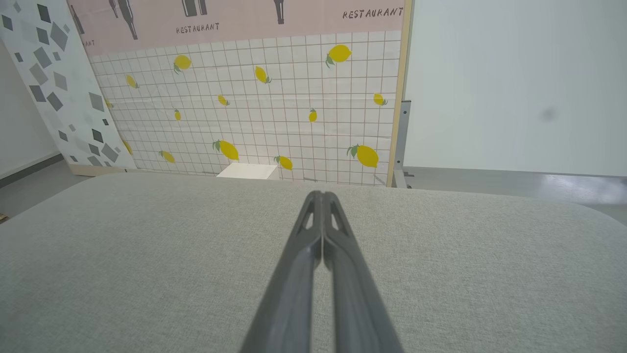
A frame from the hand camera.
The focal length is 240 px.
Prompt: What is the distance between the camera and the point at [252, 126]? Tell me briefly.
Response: Estimated at 95.7 centimeters.

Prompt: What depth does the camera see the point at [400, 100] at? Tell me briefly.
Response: I'd say 78.5 centimeters.

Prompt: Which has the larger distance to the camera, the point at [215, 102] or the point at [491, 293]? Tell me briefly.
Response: The point at [215, 102].

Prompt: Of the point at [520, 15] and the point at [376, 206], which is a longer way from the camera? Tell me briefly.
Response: The point at [520, 15] is more distant.

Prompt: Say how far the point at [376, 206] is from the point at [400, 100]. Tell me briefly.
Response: 53.6 centimeters

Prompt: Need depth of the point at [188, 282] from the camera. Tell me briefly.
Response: 26.4 centimeters.

